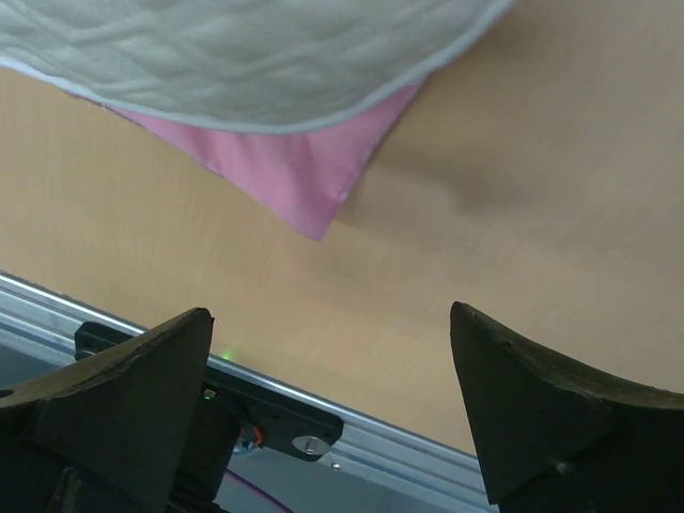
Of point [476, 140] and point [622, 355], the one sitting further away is point [622, 355].
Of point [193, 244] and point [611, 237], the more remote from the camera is point [193, 244].
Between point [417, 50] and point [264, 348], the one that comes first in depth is point [417, 50].
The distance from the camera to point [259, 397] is 30.9 centimeters.
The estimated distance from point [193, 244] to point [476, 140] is 14.9 centimeters.
